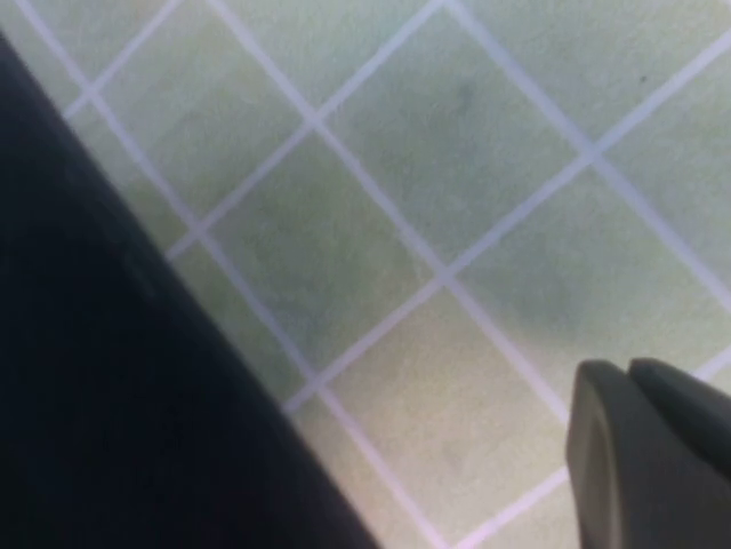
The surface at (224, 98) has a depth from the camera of 7 inches.
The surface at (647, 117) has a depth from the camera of 6 inches.
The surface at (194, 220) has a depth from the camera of 7 inches.
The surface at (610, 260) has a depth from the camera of 6 inches.
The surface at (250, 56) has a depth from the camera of 7 inches.
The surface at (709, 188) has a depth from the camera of 6 inches.
